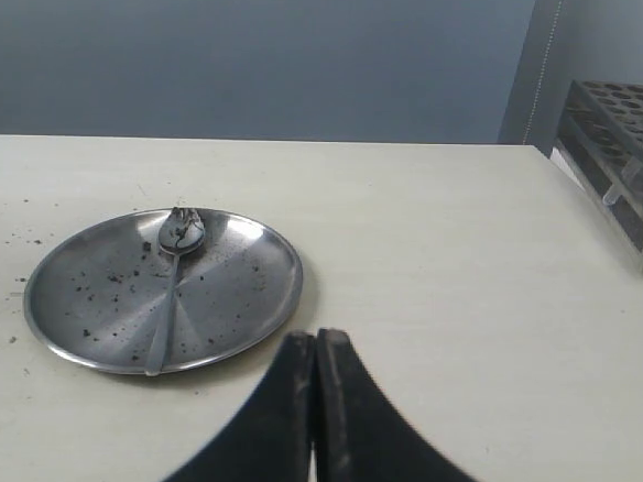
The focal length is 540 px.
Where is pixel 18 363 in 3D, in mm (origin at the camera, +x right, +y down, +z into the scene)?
(-201, 81, 364)

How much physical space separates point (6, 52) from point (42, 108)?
0.096m

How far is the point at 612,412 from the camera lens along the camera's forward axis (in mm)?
364

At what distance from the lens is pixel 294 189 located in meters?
0.579

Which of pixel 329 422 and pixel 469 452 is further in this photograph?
pixel 469 452

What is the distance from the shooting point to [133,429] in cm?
32.9

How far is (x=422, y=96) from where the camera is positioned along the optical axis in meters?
0.950

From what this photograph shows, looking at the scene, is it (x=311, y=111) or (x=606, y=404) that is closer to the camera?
(x=606, y=404)

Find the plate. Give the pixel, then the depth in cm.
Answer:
(100, 303), 40.7 cm

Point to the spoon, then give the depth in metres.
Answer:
[172, 276], 0.431 metres

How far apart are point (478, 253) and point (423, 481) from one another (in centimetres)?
45.8

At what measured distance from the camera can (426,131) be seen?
0.989 m

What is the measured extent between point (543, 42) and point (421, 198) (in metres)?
0.526

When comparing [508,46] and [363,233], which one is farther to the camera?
[508,46]

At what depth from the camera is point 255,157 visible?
0.636m

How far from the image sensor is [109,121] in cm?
91.4

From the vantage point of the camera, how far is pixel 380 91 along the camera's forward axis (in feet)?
3.074

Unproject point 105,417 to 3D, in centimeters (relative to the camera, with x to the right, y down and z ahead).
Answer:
(-13.1, 10.7, 33.5)

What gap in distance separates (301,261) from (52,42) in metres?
0.628
